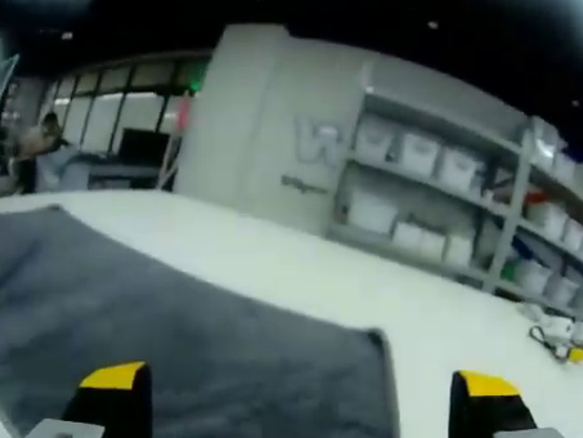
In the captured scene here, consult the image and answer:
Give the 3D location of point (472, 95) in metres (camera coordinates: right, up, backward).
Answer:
(1.926, 1.387, -2.257)

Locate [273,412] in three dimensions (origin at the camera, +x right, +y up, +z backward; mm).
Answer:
(-15, -151, -175)

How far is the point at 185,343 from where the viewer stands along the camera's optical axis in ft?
0.761

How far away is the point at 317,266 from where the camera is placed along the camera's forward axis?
24.95 inches

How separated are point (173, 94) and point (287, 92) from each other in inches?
78.20

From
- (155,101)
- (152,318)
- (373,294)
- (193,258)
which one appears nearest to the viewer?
(152,318)

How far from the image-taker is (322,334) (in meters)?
0.323

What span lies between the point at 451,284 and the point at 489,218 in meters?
2.039

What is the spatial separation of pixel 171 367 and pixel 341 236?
2462mm

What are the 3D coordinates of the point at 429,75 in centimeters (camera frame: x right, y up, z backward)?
(143.8, 156.8, -235.6)

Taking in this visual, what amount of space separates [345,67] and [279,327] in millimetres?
2890

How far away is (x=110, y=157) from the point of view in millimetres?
2360

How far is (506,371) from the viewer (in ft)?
0.958

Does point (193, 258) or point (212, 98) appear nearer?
point (193, 258)

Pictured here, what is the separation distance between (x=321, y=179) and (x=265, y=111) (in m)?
0.940

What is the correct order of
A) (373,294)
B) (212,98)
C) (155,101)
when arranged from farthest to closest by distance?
(155,101), (212,98), (373,294)

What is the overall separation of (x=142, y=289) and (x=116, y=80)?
5.241 m

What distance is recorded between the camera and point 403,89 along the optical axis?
243.5 cm

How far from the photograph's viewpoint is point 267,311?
1.140 ft

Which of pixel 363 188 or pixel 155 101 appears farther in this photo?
pixel 155 101

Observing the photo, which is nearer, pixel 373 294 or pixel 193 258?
pixel 193 258

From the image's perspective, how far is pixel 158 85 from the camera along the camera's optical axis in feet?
11.664

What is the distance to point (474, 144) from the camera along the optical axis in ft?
6.802
